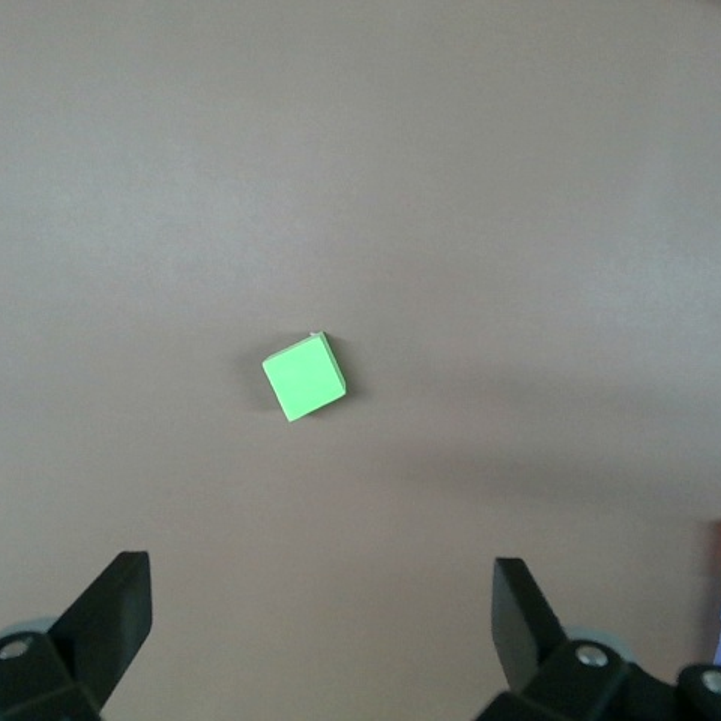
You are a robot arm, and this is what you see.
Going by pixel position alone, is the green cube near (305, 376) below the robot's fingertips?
No.
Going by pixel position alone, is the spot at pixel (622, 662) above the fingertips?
No.
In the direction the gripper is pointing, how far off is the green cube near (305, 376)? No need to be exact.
Something like 0.38 m.
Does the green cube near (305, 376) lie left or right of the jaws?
I'd say left.
